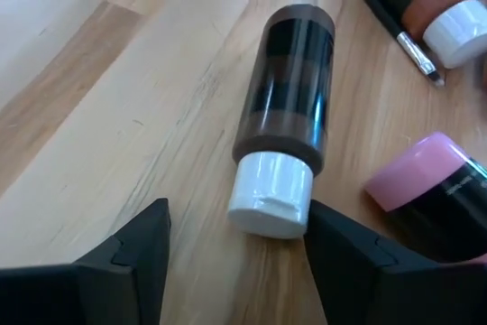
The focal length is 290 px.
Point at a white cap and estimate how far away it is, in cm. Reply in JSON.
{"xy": [271, 191], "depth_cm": 8.8}
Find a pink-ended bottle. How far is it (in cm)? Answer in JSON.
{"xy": [430, 195], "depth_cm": 9.6}
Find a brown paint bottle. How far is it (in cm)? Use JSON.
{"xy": [283, 86], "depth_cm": 10.3}
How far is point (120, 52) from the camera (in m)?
0.14
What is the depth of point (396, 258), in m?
0.06
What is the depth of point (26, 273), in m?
0.04
